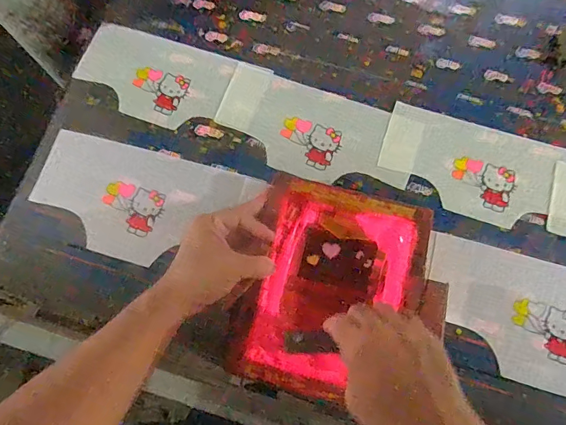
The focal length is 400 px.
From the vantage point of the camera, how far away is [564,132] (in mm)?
564

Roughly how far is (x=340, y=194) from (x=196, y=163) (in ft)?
0.670

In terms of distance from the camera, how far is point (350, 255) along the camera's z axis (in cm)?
52.3

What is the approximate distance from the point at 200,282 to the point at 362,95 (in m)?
0.352

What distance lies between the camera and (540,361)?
1.604ft

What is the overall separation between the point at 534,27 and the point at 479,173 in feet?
0.874

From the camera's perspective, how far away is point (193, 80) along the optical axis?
59.6cm

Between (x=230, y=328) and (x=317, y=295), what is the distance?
0.117 m

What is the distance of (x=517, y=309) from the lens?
19.92 inches

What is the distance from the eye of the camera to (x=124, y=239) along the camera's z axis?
53.5 centimetres

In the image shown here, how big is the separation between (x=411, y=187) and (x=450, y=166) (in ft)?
0.207

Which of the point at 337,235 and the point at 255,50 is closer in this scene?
the point at 337,235

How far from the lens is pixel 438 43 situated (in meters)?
0.609

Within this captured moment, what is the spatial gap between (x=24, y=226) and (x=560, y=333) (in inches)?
27.76

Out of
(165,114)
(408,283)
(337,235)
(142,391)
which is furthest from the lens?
(165,114)

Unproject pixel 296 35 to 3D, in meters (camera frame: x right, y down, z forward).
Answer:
(0.021, -0.271, 0.618)

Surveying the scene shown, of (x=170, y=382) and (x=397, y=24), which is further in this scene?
(x=397, y=24)

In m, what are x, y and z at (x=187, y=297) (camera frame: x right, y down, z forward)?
(-0.102, 0.091, 0.433)

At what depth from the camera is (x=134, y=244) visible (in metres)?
0.533

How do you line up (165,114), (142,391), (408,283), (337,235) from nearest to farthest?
(142,391), (408,283), (337,235), (165,114)

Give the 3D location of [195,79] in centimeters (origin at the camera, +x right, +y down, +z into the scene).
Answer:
(-13.0, -19.5, 59.6)

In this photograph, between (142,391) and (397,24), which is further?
(397,24)

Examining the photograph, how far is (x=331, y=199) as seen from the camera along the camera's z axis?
1.690 feet
